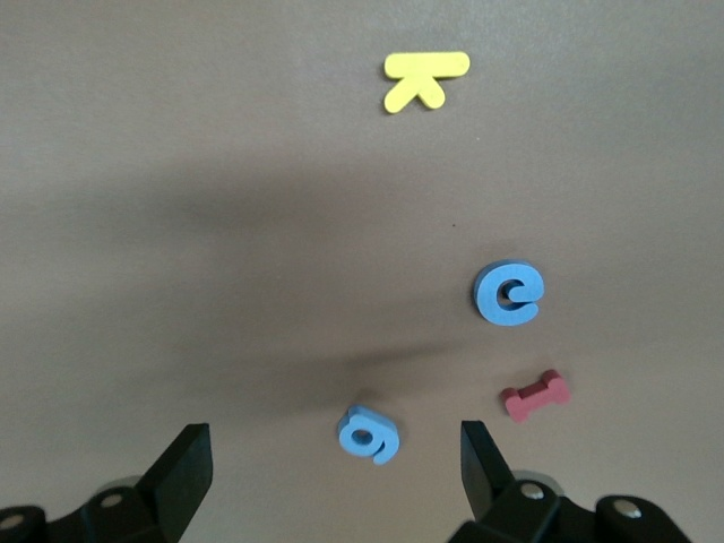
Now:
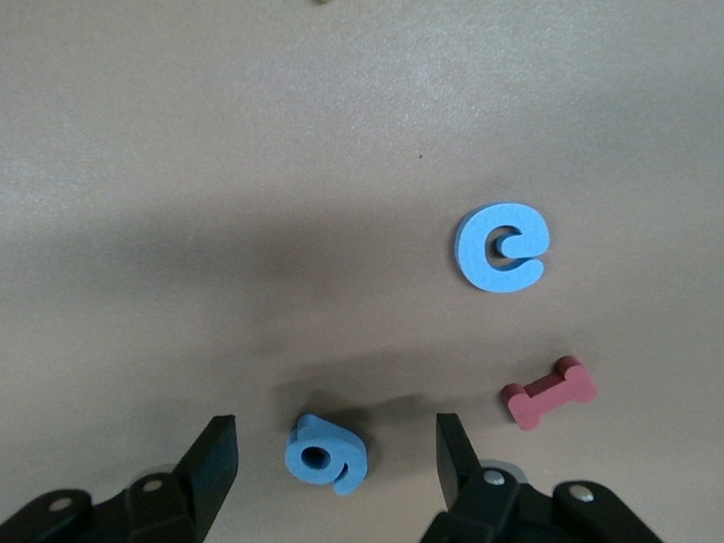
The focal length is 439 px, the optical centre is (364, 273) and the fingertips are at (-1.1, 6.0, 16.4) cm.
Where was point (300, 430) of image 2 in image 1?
[351, 417]
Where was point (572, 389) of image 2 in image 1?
[553, 395]
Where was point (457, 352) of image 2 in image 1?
[470, 363]
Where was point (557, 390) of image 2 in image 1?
[541, 395]
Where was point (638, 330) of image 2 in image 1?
[604, 354]
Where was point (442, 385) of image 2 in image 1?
[457, 385]
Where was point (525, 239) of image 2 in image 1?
[526, 289]
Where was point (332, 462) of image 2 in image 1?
[373, 440]
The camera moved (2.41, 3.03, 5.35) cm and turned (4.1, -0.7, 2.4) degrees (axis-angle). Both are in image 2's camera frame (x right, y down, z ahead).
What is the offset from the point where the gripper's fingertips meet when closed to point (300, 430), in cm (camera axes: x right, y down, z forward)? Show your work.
Same point in image 1: (351, 417)
Lens distortion: small
With the camera's turn undone = (351, 417) rotated by (-4.1, 0.7, -2.4) degrees = (363, 453)
Disparity in x = 363 − 300 = 63 px
Pixels from centre = 363 − 364 = -1 px
Depth = (focal length × move right − pixels from centre × move ahead) ÷ disparity = (439 × 2.41 − (-1) × 5.35) ÷ 63 = (1057.99 − (-5.35)) ÷ 63 = 1063.34 ÷ 63 = 16.9 cm
Right of the camera = (x − centre x) × depth ÷ focal length = (300 − 364) × 16.9 ÷ 439 = -2.5 cm
Down from the camera = (y − centre y) × depth ÷ focal length = (430 − 273) × 16.9 ÷ 439 = 6.0 cm
From the fingertips = (right, down, depth) − fingertips = (-2.5, 6.0, 16.9) − (-1.1, 6.0, 16.4) = (-1.4, 0.0, 0.5) cm
Between the fingers? maybe
